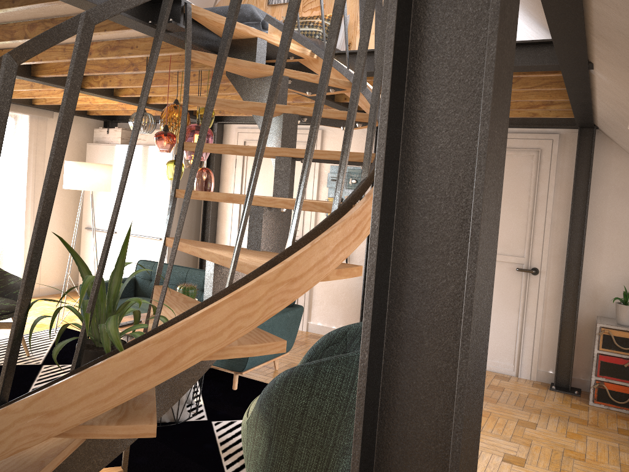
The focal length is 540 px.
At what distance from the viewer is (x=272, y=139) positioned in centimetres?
289

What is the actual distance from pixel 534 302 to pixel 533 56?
9.34 feet

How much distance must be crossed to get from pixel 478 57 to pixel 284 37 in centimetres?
119

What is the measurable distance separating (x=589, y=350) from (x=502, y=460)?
1.96m

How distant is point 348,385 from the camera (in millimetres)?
2375

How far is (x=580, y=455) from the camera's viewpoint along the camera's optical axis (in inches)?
142

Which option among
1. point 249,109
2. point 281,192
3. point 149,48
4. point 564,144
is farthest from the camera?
point 564,144

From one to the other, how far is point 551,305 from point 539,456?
1826 mm

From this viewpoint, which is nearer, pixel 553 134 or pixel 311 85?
pixel 311 85

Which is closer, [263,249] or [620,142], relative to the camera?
[263,249]

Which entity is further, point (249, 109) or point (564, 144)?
point (564, 144)

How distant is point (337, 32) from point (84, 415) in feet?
4.76

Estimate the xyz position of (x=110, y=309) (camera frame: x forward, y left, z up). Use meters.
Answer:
(1.80, 0.67, -0.32)

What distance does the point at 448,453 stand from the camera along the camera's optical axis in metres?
0.71

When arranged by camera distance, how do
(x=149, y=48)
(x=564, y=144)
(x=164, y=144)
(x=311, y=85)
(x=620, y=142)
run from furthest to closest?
(x=564, y=144), (x=620, y=142), (x=164, y=144), (x=149, y=48), (x=311, y=85)

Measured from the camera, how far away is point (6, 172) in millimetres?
6378

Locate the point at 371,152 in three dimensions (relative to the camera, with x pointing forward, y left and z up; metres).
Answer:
(2.17, -0.23, 0.24)

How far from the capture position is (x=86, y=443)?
204 cm

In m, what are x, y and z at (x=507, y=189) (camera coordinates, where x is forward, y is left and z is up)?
(5.21, -1.85, 0.22)

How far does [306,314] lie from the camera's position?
6212mm

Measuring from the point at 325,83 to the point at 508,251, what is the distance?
388cm

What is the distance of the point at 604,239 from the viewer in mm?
4840

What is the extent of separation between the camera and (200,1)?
260 inches
